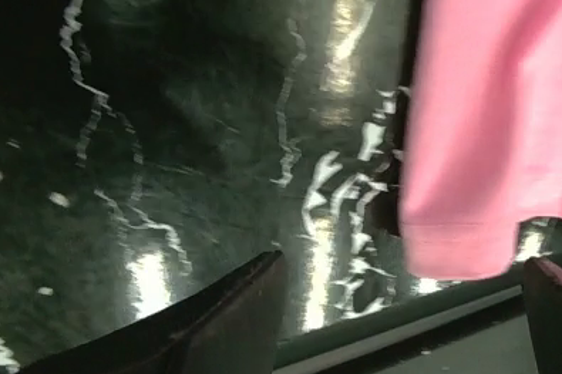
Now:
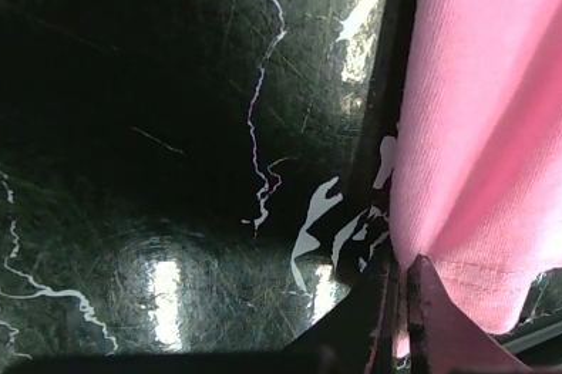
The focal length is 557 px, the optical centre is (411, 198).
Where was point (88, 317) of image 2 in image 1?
[172, 245]
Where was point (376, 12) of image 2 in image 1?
[362, 40]
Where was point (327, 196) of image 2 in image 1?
[330, 165]
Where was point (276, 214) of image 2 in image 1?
[297, 177]
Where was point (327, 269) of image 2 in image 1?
[331, 220]
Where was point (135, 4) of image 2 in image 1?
[218, 41]
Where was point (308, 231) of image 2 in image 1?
[317, 190]
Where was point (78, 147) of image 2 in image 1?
[178, 127]
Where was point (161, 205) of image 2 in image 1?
[223, 167]
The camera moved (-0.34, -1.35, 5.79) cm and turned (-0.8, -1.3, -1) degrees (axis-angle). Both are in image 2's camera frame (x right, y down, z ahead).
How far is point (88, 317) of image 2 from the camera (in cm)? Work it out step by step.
Match in image 1: (172, 245)
Lens distortion: small
Corrected for the turn = (172, 245) rotated by (0.8, 1.3, 1) degrees = (186, 233)
Disparity in x = 186 - 88 = 98 px
Pixels from centre = 186 - 411 = -225 px
Depth = (focal length * move right - pixels from centre * move ahead) / disparity = (557 * (-0.34) - (-225) * 5.79) / 98 = (-189.38 - (-1302.75)) / 98 = 1113.37 / 98 = 11.4 cm
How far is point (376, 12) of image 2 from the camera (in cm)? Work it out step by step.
Match in image 1: (362, 40)
Lens distortion: small
Corrected for the turn = (362, 40) rotated by (0.8, 1.3, 1) degrees = (377, 31)
Disparity in y = 31 - 12 = 19 px
Pixels from centre = 31 - 198 = -167 px
Depth = (focal length * move down - pixels from centre * move ahead) / disparity = (557 * (-1.35) - (-167) * 5.79) / 19 = (-751.95 - (-966.93)) / 19 = 214.98 / 19 = 11.3 cm
